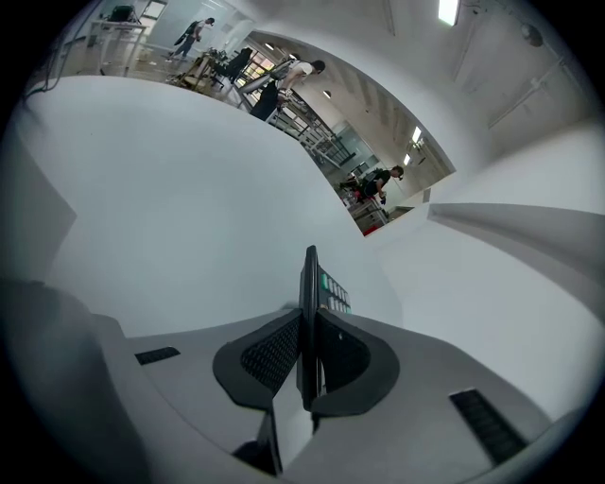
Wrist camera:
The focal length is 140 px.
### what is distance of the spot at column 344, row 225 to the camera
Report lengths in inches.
17.6 in.

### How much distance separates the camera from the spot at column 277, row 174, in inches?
11.3 in.

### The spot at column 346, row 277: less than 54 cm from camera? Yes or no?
Yes.

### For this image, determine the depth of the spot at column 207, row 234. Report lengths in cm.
11.9 cm.

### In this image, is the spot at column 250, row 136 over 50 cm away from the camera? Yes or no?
No.

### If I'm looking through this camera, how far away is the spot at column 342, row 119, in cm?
359.1 cm.

